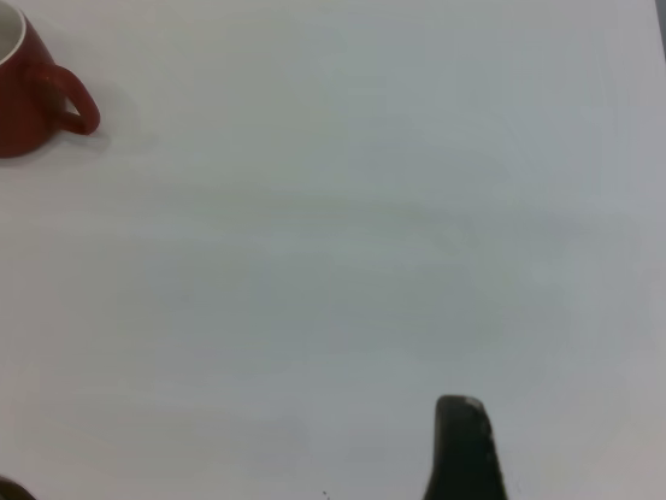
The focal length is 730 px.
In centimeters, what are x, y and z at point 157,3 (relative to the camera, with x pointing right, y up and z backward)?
(-15.1, 21.2, -63.5)

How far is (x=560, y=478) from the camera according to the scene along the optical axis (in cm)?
44.6

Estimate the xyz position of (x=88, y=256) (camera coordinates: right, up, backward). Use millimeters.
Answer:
(-171, -4, -518)

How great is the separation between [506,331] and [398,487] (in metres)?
0.126

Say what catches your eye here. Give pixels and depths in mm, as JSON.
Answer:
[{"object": "red cup", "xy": [5, 96], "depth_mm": 502}]

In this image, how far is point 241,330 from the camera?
491mm

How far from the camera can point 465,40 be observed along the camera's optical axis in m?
0.616

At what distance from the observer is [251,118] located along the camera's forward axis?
57.6cm

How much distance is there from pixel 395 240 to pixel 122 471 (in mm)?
235

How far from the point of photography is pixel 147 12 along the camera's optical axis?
63.0 cm

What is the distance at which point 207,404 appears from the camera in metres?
0.467

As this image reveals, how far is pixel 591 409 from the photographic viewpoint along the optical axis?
1.529ft

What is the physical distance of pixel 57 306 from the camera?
0.499 m

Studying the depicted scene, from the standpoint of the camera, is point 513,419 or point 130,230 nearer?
point 513,419

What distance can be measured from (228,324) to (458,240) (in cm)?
17.3

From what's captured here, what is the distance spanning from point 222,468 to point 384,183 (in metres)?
0.233

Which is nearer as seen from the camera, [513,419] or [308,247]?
[513,419]

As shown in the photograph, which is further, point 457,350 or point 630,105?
point 630,105
